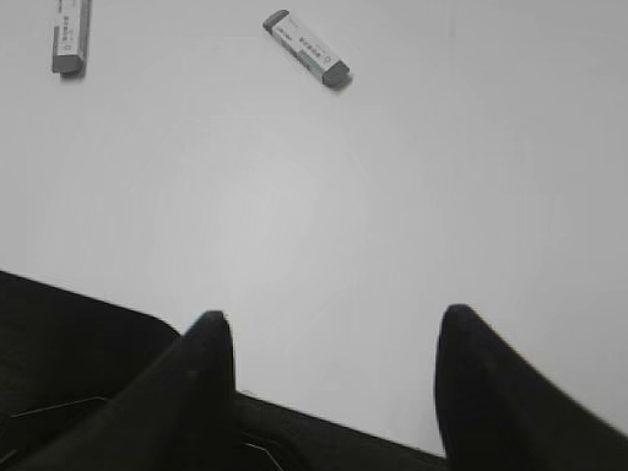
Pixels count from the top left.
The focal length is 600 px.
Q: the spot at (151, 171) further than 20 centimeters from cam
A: yes
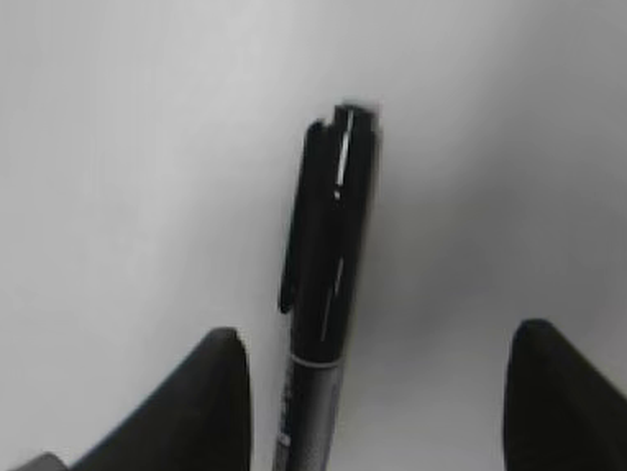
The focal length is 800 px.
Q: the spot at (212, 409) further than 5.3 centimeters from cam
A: yes
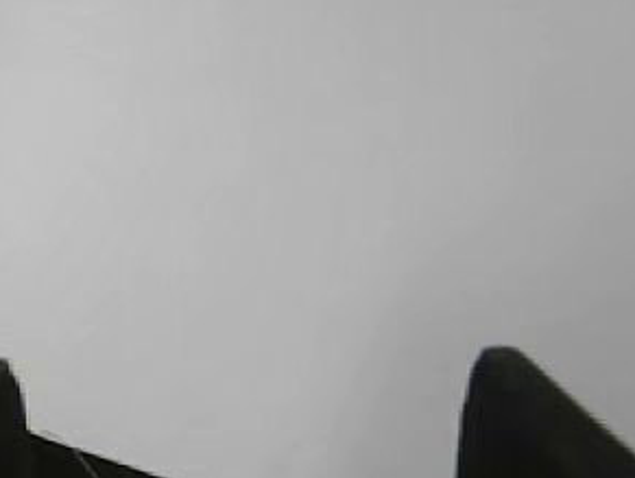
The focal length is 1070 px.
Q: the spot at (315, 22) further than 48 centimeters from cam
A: no
